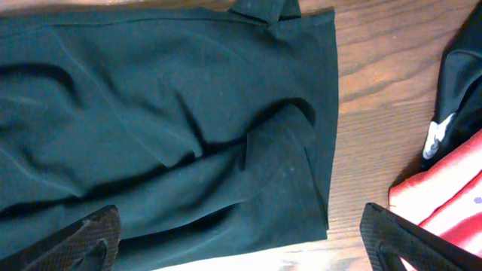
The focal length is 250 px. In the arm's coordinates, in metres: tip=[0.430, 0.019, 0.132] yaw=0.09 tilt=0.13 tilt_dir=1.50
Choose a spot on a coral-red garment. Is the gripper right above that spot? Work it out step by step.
Coral-red garment: at (435, 199)
Where the gripper would land: (236, 126)
Gap right in the image ~ 0.200 m
Gap up in the image ~ -0.073 m
Image right, in the arm's axes = (cos(yaw), sin(yaw)) = (cos(0.09), sin(0.09)) = (0.996, 0.090)
Image up, in the arm's axes = (-sin(yaw), cos(yaw)) = (-0.090, 0.996)
Move = gap right * image right + gap up * image up = 0.200 * (0.996, 0.090) + (-0.073) * (-0.090, 0.996) = (0.206, -0.055) m
New position = tip + move = (0.430, 0.019) + (0.206, -0.055) = (0.636, -0.036) m
Length of the move = sqrt(0.206**2 + (-0.055)**2) = 0.213 m
Lined up (within 0.02 m)? 0.213 >= 0.02, so no
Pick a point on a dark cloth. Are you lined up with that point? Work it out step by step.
Dark cloth: at (169, 105)
Where the gripper would land: (236, 126)
Gap right in the image ~ -0.058 m
Gap up in the image ~ 0.021 m
Image right, in the arm's axes = (cos(yaw), sin(yaw)) = (cos(0.09), sin(0.09)) = (0.996, 0.090)
Image up, in the arm's axes = (-sin(yaw), cos(yaw)) = (-0.090, 0.996)
Move = gap right * image right + gap up * image up = -0.058 * (0.996, 0.090) + 0.021 * (-0.090, 0.996) = (-0.060, 0.016) m
New position = tip + move = (0.430, 0.019) + (-0.060, 0.016) = (0.370, 0.035) m
Length of the move = sqrt((-0.060)**2 + 0.016**2) = 0.062 m
Lined up (within 0.02 m)? 0.062 >= 0.02, so no
